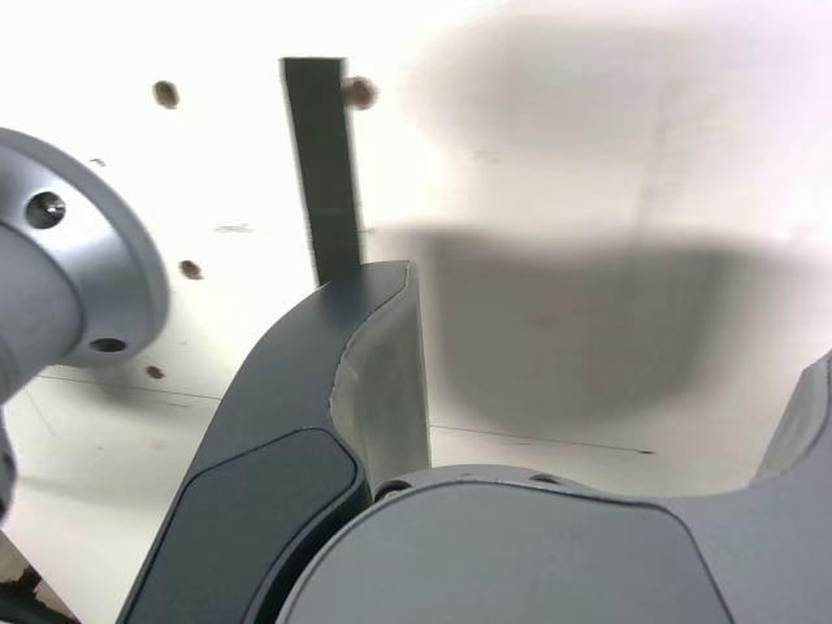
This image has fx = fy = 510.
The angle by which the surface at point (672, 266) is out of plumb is 90°.
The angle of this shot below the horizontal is 53°.
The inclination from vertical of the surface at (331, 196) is 89°.
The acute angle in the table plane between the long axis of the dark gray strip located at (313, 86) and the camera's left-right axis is 88°.
